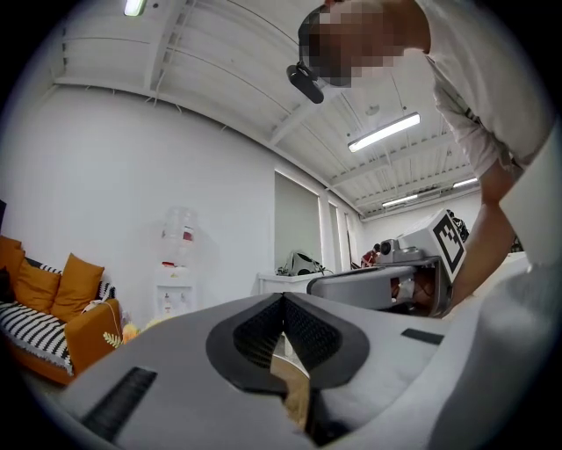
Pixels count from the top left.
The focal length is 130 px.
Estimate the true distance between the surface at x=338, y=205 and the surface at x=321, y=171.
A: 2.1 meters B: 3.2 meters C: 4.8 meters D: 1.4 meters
D
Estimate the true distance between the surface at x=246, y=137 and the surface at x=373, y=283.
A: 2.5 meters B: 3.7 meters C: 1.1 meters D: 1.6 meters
A
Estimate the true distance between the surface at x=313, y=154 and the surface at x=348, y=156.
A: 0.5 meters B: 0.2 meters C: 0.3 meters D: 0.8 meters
D
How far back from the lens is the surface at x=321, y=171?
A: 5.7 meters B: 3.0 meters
B
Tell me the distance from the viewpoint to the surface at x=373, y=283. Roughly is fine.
0.1 meters
